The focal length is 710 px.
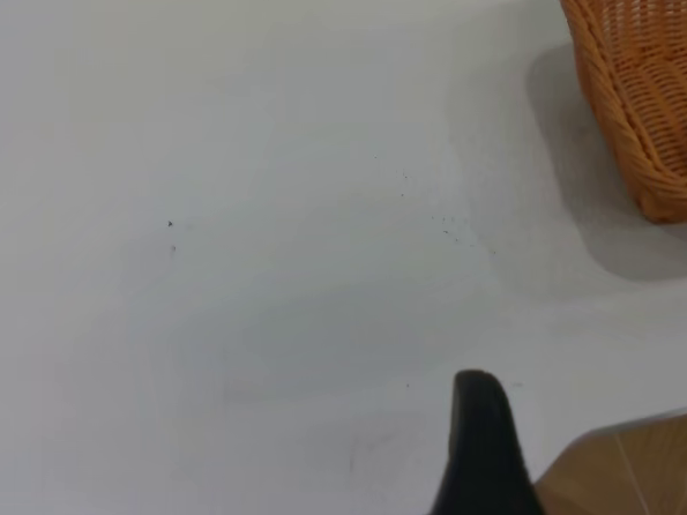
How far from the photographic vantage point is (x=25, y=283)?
1.629 feet

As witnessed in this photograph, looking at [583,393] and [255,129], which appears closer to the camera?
[583,393]

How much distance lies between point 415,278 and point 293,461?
141 millimetres

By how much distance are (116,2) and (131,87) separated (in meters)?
0.096

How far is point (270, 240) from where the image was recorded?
495 mm

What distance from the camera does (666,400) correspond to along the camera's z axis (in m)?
0.423

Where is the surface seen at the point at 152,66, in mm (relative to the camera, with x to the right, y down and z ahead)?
(-153, -154, 576)

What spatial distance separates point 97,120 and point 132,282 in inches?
5.78

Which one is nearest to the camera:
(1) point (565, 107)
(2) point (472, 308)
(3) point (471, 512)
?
(3) point (471, 512)

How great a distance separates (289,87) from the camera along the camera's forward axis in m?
0.555

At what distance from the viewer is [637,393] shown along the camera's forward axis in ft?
1.397

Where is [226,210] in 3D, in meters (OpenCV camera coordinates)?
(-0.083, -0.034, 0.508)

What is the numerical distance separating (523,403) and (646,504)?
85mm

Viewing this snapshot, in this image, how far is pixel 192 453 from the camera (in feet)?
1.422

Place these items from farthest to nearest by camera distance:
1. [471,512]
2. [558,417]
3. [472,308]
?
[472,308] → [558,417] → [471,512]

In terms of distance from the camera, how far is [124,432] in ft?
1.453

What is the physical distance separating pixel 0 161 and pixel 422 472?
0.535 m

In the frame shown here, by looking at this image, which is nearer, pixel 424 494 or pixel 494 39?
pixel 424 494

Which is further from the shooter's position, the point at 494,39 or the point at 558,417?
the point at 494,39

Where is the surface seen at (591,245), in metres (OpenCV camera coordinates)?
(0.166, -0.008, 0.471)

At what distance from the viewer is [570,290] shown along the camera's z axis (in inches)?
18.03

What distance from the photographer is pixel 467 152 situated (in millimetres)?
513

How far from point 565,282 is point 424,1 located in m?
0.270
